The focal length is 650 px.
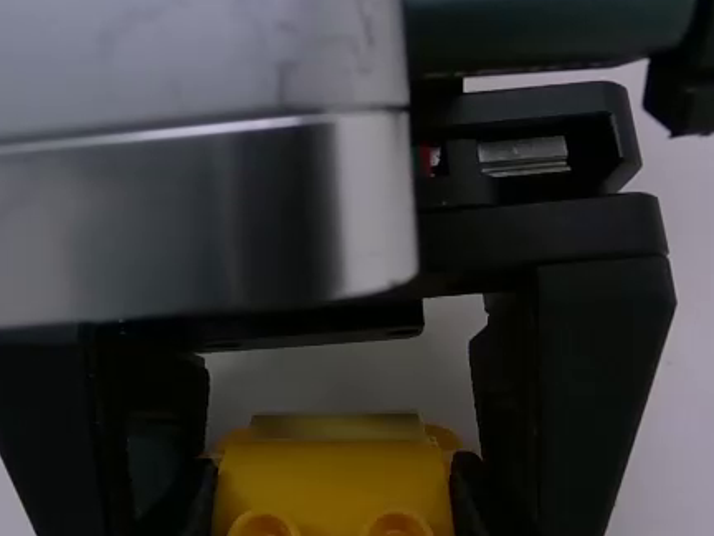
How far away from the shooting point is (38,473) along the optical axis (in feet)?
0.32

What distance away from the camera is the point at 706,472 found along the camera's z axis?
143mm

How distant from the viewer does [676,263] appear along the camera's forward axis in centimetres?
18.3

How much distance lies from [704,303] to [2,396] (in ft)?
0.54

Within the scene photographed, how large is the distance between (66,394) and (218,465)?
2.4 cm

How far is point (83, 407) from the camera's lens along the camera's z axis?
0.09m

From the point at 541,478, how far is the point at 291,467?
0.04 m

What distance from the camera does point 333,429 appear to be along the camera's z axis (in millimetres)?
104

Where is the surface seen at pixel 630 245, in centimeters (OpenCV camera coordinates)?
(3.9, -0.3, 9.4)

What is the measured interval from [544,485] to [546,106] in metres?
0.06

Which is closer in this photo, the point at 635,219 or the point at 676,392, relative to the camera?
the point at 635,219

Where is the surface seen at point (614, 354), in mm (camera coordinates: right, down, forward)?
(38, 13, 98)

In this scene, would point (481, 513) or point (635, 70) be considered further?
point (635, 70)

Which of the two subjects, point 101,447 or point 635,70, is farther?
point 635,70

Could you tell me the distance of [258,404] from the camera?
0.523 feet

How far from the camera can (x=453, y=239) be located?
0.305 ft

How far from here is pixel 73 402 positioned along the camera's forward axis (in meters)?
0.09
